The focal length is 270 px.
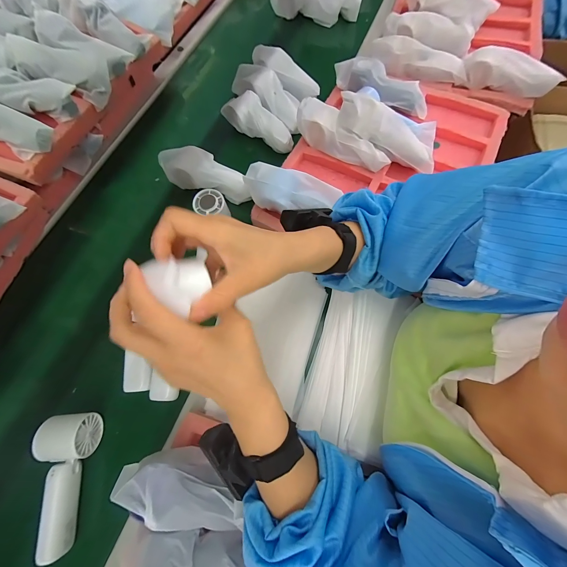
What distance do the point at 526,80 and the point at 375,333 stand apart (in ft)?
1.898

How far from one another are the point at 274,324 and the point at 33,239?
478 mm

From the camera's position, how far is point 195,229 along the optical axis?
0.218m

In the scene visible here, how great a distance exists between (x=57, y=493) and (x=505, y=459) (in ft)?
1.554

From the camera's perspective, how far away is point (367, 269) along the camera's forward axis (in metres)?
0.316

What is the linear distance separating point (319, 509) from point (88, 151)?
0.656 metres

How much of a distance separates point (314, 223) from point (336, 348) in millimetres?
190

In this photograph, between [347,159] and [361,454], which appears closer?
[361,454]

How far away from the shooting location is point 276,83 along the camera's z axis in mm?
550

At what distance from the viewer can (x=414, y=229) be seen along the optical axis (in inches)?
11.05

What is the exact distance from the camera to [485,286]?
0.620 feet

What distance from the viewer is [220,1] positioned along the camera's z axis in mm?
739

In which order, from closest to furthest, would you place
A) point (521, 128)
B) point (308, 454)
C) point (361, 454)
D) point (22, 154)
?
point (308, 454) < point (361, 454) < point (22, 154) < point (521, 128)

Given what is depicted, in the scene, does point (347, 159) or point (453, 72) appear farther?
point (453, 72)

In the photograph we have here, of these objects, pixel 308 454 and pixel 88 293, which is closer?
pixel 308 454

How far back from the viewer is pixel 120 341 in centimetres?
21.1

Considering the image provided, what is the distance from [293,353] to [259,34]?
3.000ft

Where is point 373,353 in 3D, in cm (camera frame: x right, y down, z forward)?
(13.0, 10.1, 38.5)

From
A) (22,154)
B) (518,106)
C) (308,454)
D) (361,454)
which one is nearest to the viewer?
(308,454)

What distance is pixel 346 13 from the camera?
674mm

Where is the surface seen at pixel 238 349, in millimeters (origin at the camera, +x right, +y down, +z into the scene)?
(-39, 58, 233)

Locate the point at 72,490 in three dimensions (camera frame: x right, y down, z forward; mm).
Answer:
(-273, 267, 346)

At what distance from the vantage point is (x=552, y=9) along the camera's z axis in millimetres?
941
